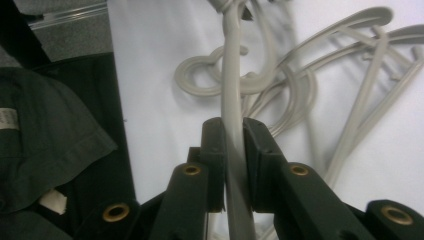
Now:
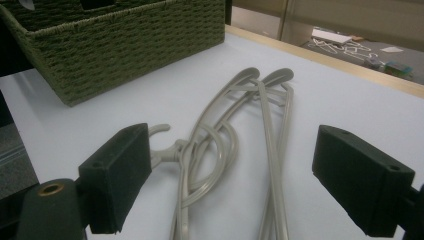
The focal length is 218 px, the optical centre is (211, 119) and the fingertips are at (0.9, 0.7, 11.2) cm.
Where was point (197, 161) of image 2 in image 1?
[261, 106]
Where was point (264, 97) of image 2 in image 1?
[378, 59]
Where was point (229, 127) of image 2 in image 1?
[313, 80]
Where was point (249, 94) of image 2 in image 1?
[359, 46]
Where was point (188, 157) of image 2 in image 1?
[254, 98]
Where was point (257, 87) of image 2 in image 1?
[377, 41]
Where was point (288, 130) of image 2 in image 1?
[383, 114]
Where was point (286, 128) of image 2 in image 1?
[383, 110]
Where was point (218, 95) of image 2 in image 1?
[320, 34]
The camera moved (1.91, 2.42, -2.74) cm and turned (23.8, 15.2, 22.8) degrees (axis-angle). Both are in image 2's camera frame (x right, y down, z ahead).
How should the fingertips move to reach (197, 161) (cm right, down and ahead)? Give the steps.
Same point in image 1: (261, 106)
Lens distortion: small
Without the rotation = (261, 106) rotated by (-23.8, -15.2, -22.8) degrees = (213, 189)
Parallax in y = 189 − 161 = 28 px
Pixels from centre = 189 − 119 = 70 px
Depth = (focal length × move down − pixels from centre × move ahead) ÷ parallax = (218 × 2.42 − 70 × (-2.74)) ÷ 28 = (527.56 − (-191.8)) ÷ 28 = 719.36 ÷ 28 = 25.7 cm
Right of the camera = (x − centre x) × depth ÷ focal length = (197 − 211) × 25.7 ÷ 218 = -1.7 cm
Down from the camera = (y − centre y) × depth ÷ focal length = (161 − 119) × 25.7 ÷ 218 = 5.0 cm
From the fingertips = (right, down, depth) − fingertips = (-1.7, 5.0, 25.7) − (0.9, 0.7, 11.2) = (-2.6, 4.3, 14.5) cm
Would closing now pinch that exact spot? no
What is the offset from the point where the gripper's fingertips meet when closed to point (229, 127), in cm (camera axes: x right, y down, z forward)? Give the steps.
Same point in image 1: (313, 80)
Lens distortion: small
Without the rotation = (313, 80) rotated by (-23.8, -15.2, -22.8) degrees = (245, 147)
Parallax in y = 147 − 127 = 20 px
Pixels from centre = 147 − 119 = 28 px
Depth = (focal length × move down − pixels from centre × move ahead) ÷ parallax = (218 × 2.42 − 28 × (-2.74)) ÷ 20 = (527.56 − (-76.72)) ÷ 20 = 604.28 ÷ 20 = 30.2 cm
Right of the camera = (x − centre x) × depth ÷ focal length = (229 − 211) × 30.2 ÷ 218 = 2.5 cm
Down from the camera = (y − centre y) × depth ÷ focal length = (127 − 119) × 30.2 ÷ 218 = 1.1 cm
From the fingertips = (right, down, depth) − fingertips = (2.5, 1.1, 30.2) − (0.9, 0.7, 11.2) = (1.6, 0.4, 19.0) cm
Would closing now pinch that exact spot? no
